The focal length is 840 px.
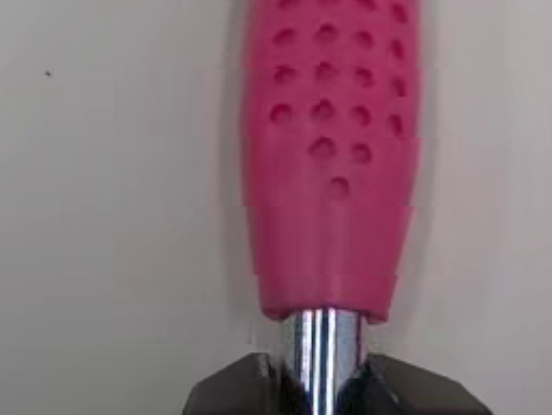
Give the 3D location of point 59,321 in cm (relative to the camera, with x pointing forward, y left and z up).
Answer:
(9.8, 2.6, -1.4)

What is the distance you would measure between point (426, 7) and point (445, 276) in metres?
0.035

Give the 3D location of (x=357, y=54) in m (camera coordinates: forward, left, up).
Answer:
(0.101, -0.009, 0.017)

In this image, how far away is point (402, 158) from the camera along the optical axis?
0.329 feet

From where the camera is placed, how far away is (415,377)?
0.088 metres

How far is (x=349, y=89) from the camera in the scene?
100 mm

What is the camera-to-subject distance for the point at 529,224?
0.338ft

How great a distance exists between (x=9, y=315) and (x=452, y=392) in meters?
0.052

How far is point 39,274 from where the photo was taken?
10.0 cm

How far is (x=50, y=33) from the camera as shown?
0.360 feet

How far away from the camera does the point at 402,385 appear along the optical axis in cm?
8.4

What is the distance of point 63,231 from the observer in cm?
10.1

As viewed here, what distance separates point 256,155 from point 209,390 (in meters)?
0.028

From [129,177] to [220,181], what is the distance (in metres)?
0.011

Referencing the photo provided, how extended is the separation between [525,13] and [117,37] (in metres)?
0.052

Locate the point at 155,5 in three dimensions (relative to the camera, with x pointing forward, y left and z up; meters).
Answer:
(0.110, 0.015, 0.025)

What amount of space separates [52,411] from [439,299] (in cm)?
4.7

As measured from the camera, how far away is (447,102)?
10.7 cm
